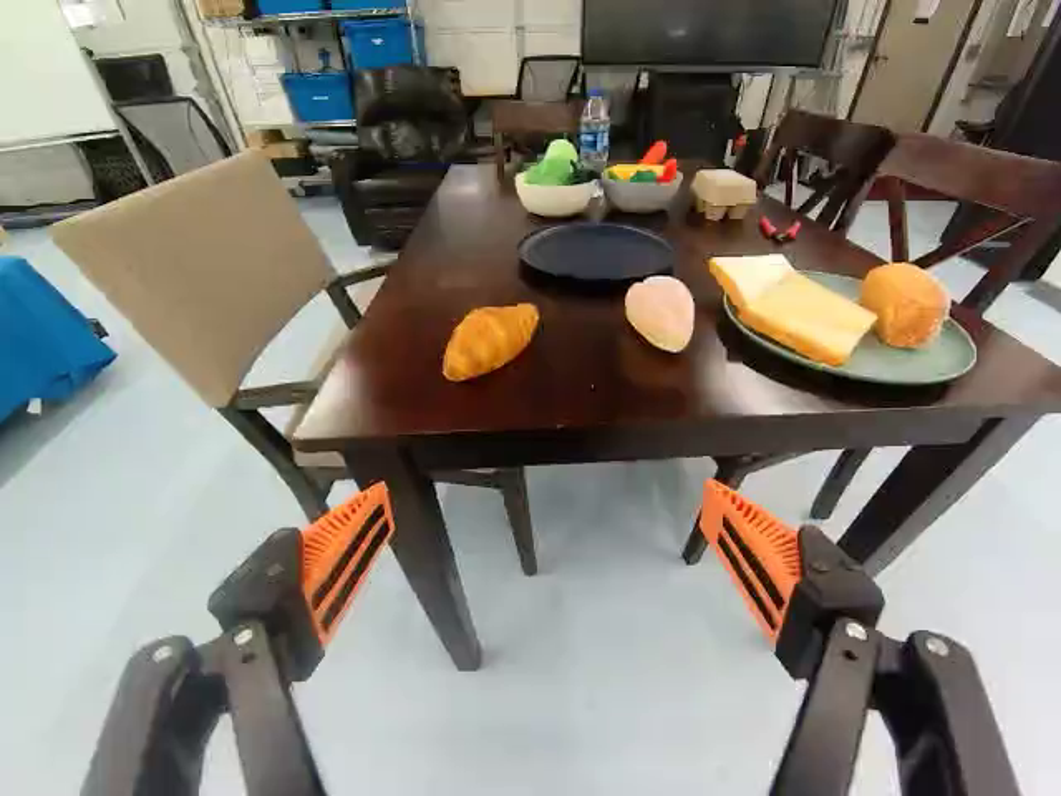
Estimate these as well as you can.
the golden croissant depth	39.6 cm.
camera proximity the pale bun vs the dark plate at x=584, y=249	The pale bun.
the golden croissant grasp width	6.5 cm.
